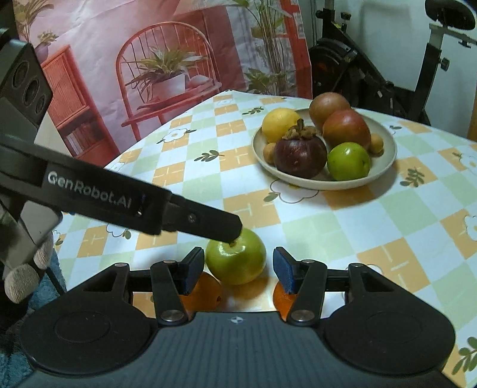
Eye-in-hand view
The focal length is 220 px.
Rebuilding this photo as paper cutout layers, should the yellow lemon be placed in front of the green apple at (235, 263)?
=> No
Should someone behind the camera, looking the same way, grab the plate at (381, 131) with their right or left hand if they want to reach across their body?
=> Left
